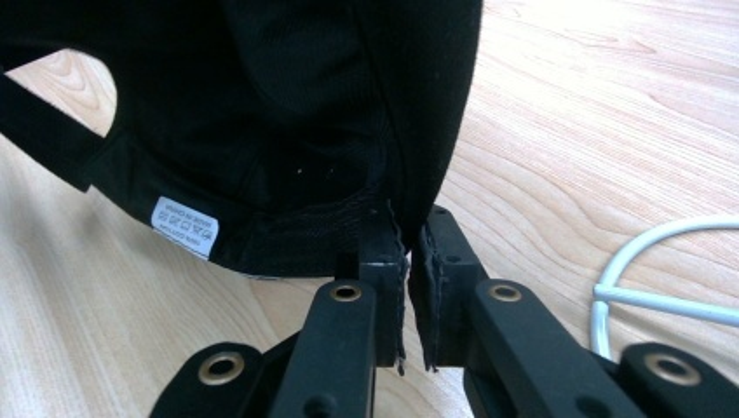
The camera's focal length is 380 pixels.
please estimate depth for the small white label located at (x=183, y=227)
The depth is 16.6 cm.
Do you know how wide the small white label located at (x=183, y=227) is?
Around 1.6 cm across.
